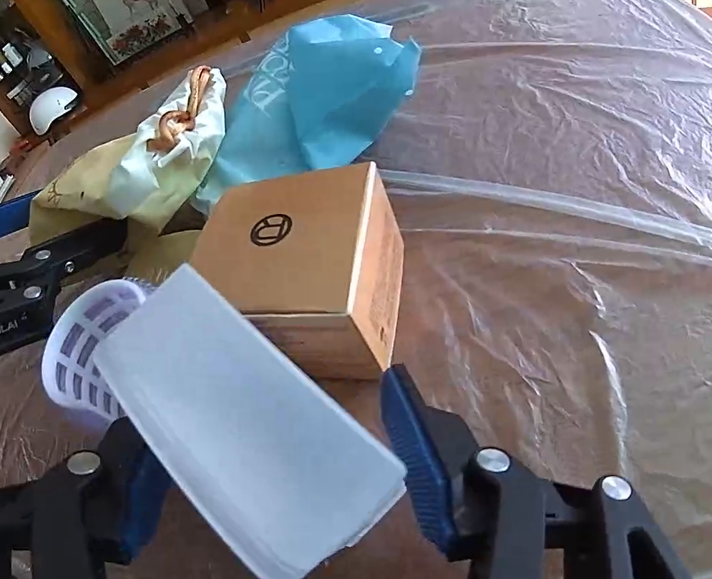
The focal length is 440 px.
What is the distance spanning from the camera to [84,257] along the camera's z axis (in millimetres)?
149

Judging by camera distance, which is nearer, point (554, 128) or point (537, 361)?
point (537, 361)

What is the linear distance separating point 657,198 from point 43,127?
2.209m

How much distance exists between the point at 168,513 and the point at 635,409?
15.8 cm

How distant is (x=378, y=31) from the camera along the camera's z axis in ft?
0.552

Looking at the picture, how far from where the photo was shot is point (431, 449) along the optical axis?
0.085 metres

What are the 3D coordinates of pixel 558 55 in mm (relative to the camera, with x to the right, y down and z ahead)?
(124, -133, 213)

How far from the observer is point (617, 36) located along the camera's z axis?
0.210 metres

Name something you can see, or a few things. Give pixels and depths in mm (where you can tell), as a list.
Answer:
- white frosted plastic container (254, 421)
- table (633, 220): 142 mm
- blue bag (311, 99): 170 mm
- brown cardboard box (311, 263): 115 mm
- lilac mesh insert (85, 351)

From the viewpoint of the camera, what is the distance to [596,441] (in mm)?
109

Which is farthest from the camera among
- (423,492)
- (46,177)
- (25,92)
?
(25,92)

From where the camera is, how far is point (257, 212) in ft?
0.432

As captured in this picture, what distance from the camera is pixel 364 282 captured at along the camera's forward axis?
4.52 inches

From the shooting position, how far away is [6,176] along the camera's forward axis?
1.404 meters

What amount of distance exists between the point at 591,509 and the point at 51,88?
2.295 m

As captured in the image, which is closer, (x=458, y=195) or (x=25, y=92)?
(x=458, y=195)

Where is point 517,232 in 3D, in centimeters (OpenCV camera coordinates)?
(6.1, -2.0, 15.6)

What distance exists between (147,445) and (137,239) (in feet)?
0.348
